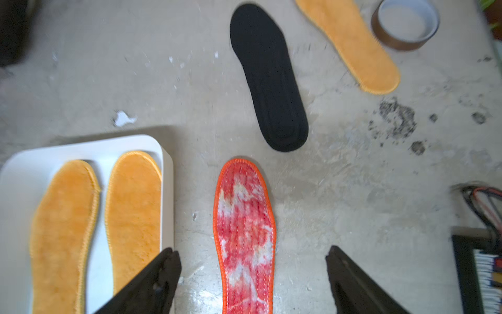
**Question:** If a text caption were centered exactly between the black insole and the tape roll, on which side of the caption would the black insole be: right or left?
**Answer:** Left.

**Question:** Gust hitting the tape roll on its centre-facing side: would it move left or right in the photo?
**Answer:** Right.

